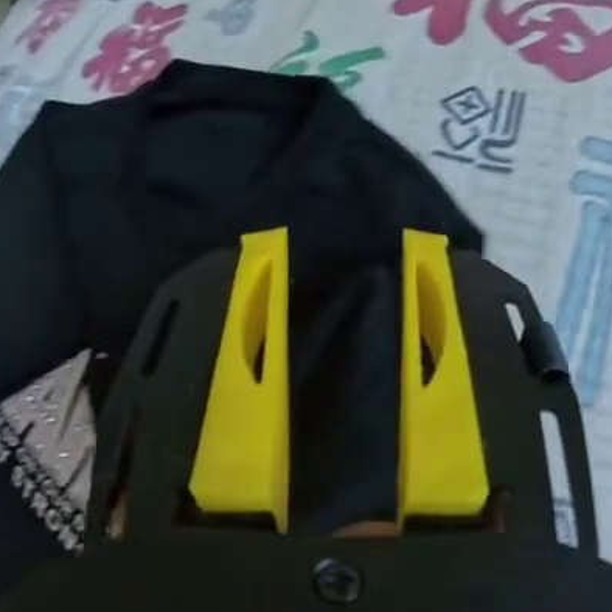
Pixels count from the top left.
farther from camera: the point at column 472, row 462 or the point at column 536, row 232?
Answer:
The point at column 536, row 232
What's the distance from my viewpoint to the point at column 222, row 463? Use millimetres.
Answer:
68 millimetres
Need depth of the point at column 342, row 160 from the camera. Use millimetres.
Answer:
233 millimetres
